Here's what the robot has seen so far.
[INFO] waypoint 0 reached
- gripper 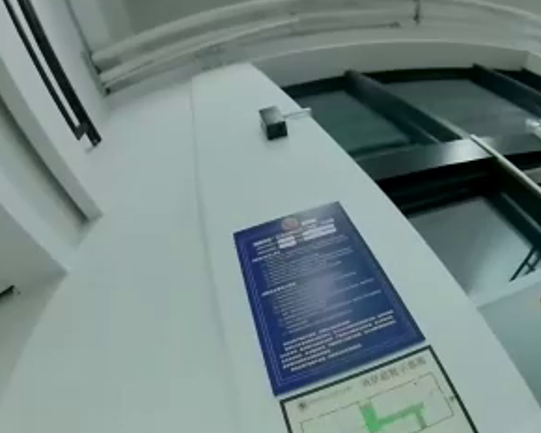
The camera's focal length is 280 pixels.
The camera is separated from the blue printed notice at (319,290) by 575 mm.
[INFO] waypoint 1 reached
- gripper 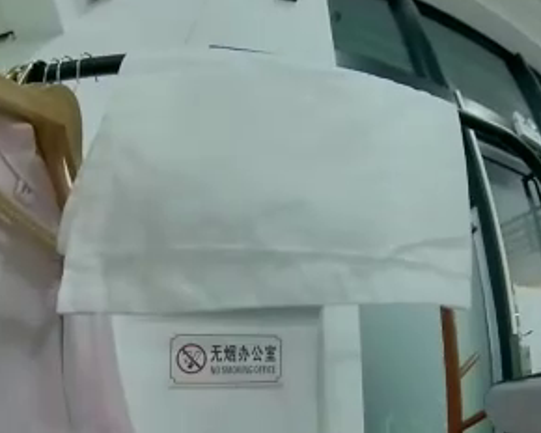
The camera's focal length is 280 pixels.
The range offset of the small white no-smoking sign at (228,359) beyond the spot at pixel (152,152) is 279 mm.
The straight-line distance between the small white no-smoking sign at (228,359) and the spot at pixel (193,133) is 470 mm.
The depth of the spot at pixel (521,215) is 1465 mm.
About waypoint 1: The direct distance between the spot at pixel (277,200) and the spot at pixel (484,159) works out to 1912 mm.
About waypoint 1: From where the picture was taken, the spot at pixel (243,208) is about 267 mm away.
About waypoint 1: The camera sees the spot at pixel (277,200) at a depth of 271 mm.
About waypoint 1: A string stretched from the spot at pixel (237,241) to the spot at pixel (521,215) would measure 2026 mm.
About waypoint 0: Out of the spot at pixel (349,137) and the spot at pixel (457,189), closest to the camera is the spot at pixel (457,189).
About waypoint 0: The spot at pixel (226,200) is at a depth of 917 mm.
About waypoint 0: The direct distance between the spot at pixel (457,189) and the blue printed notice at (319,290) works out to 1235 mm.
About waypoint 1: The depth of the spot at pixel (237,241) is 260 mm.
